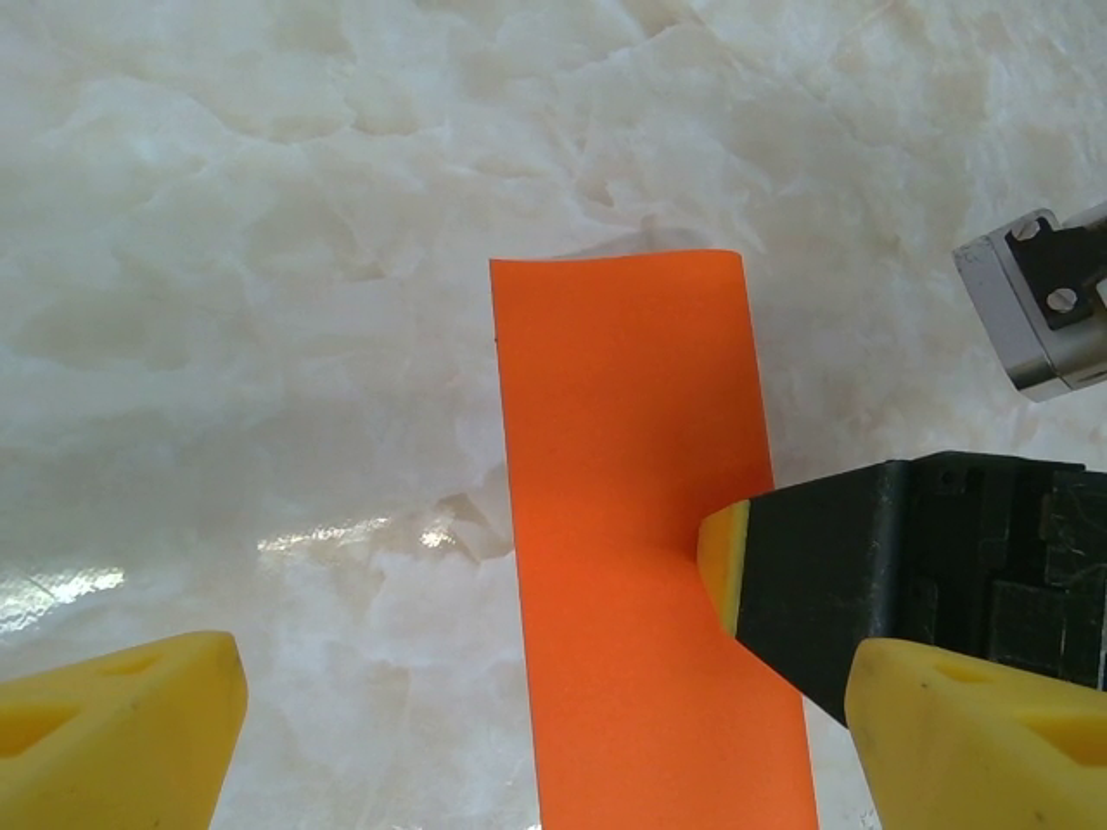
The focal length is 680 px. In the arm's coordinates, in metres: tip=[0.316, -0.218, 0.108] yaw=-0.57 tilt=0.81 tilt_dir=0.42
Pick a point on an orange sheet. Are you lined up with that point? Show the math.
Orange sheet: pixel (666, 730)
Going straight down, the gripper lands at: (362, 615)
Offset right in the picture ≈ 0.097 m
Offset up in the picture ≈ -0.038 m
Picture right, in the arm's axes = (cos(yaw), sin(yaw)) = (cos(-0.57), sin(-0.57)) = (0.842, -0.540)
Picture up, in the arm's axes = (-sin(yaw), cos(yaw)) = (0.540, 0.842)
Move = offset right × picture right + offset up × picture up = 0.097 × (0.842, -0.540) + (-0.038) × (0.540, 0.842) = (0.061, -0.084) m
New position = tip + move = (0.316, -0.218) + (0.061, -0.084) = (0.377, -0.302) m
Length of the move = √(0.061² + (-0.084)²) = 0.104 m
Lined up (within 0.02 m)? 0.104 ≥ 0.02, so no
